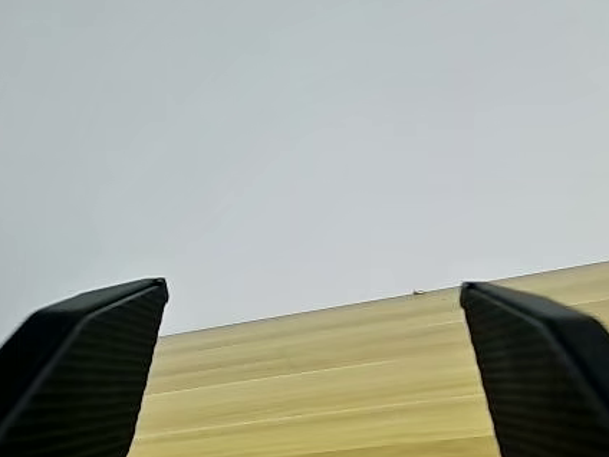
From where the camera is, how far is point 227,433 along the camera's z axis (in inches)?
14.56

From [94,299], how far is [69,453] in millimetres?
24

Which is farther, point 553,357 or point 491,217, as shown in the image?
point 491,217

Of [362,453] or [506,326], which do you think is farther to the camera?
[362,453]

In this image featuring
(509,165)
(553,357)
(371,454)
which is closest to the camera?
(553,357)

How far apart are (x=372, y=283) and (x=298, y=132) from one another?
11.23 inches

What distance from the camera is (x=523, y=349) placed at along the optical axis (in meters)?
0.072

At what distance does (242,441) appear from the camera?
35.0cm

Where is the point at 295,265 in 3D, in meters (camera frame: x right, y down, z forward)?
(-0.017, 0.065, 0.760)

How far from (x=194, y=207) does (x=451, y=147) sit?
1.467ft

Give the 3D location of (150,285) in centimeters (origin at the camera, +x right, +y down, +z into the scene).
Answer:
(-3.3, 1.2, 9.1)

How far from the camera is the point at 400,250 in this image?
0.728 m

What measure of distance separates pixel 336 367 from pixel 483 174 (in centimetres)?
40.8

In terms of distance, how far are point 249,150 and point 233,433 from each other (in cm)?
49.6

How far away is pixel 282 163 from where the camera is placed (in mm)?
746

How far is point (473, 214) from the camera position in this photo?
2.299 feet

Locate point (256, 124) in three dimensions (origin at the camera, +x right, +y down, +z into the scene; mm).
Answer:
(-82, -176, 745)

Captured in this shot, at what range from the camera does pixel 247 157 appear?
2.471 feet

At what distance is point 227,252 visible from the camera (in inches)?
30.57

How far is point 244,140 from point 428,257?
0.369 meters

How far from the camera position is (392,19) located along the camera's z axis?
0.702 metres

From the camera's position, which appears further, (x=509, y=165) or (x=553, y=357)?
(x=509, y=165)

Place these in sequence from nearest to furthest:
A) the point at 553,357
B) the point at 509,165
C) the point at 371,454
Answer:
the point at 553,357
the point at 371,454
the point at 509,165
